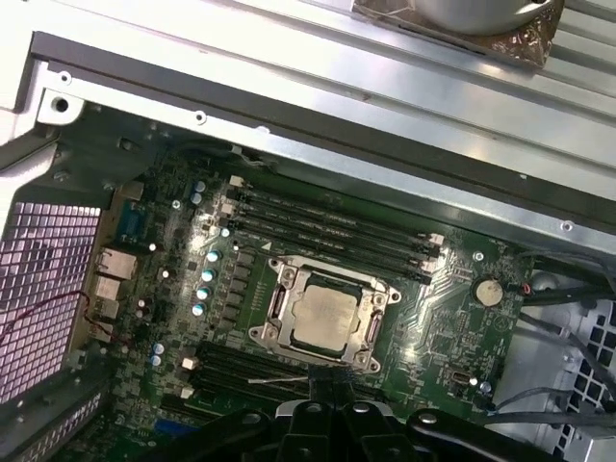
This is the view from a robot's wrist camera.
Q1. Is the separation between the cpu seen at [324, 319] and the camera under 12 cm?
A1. No.

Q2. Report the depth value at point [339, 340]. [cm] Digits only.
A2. 28.6

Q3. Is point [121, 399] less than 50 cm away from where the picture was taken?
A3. Yes.

